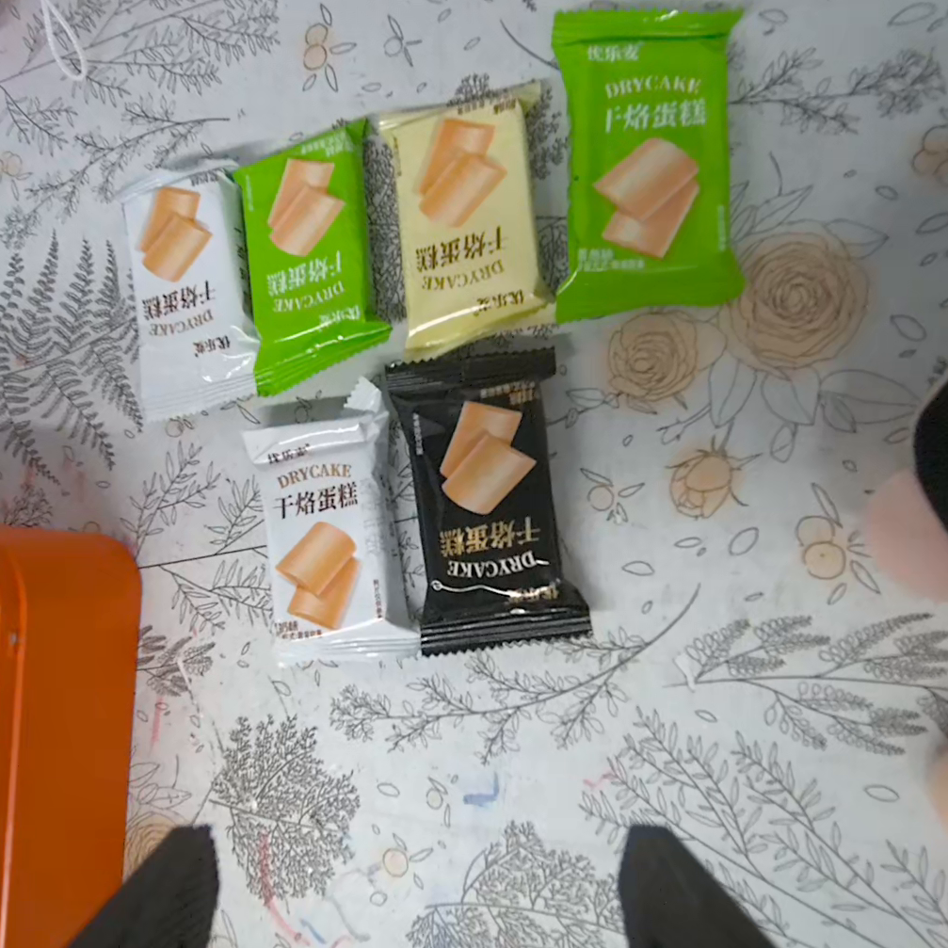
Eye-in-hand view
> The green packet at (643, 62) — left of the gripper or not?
No
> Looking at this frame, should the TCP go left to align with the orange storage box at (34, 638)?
Yes
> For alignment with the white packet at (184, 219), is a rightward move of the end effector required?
No
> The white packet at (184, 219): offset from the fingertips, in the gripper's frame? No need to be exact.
Left: 3in, up: 3in, forward: 7in
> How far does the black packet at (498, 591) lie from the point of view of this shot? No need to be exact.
8in
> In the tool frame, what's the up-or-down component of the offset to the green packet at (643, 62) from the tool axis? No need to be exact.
Up: 4in
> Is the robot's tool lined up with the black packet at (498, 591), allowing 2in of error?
Yes
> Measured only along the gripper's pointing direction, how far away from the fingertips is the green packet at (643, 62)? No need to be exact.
6in
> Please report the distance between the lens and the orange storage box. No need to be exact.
8in
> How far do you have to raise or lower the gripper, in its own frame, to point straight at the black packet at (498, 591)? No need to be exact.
Down: 1in
